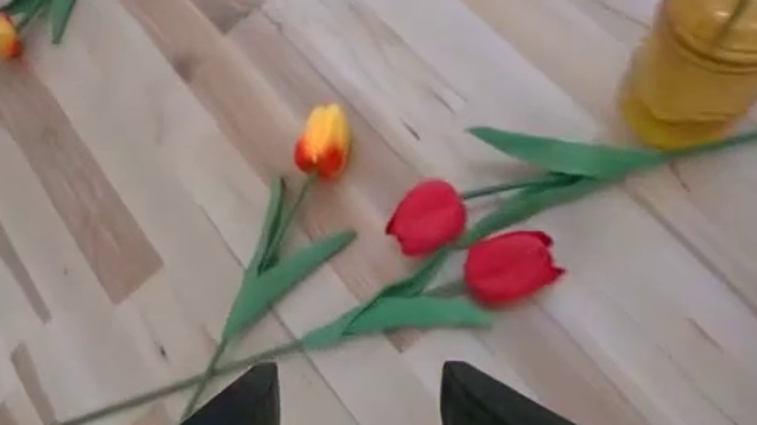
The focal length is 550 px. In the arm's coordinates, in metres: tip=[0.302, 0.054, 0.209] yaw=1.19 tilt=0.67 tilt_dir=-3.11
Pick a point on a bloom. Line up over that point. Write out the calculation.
Bloom: at (510, 268)
Going straight down, the gripper lands at: (446, 415)
Error right in the picture ≈ 0.039 m
Error up in the picture ≈ 0.074 m
Picture right, in the arm's axes = (cos(yaw), sin(yaw)) = (cos(1.19), sin(1.19)) = (0.372, 0.928)
Picture up, in the arm's axes = (-sin(yaw), cos(yaw)) = (-0.928, 0.372)
Move = error right × picture right + error up × picture up = 0.039 × (0.372, 0.928) + 0.074 × (-0.928, 0.372) = (-0.054, 0.064) m
New position = tip + move = (0.302, 0.054) + (-0.054, 0.064) = (0.248, 0.118) m
Length of the move = √((-0.054)² + 0.064²) = 0.084 m
Already lined up (within 0.02 m)? 0.084 ≥ 0.02, so no
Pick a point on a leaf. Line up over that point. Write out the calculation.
Leaf: at (558, 156)
Going straight down, the gripper lands at: (446, 415)
Error right in the picture ≈ 0.071 m
Error up in the picture ≈ 0.140 m
Picture right, in the arm's axes = (cos(yaw), sin(yaw)) = (cos(1.19), sin(1.19)) = (0.372, 0.928)
Picture up, in the arm's axes = (-sin(yaw), cos(yaw)) = (-0.928, 0.372)
Move = error right × picture right + error up × picture up = 0.071 × (0.372, 0.928) + 0.140 × (-0.928, 0.372) = (-0.104, 0.118) m
New position = tip + move = (0.302, 0.054) + (-0.104, 0.118) = (0.198, 0.172) m
Length of the move = √((-0.104)² + 0.118²) = 0.157 m
Already lined up (within 0.02 m)? 0.157 ≥ 0.02, so no
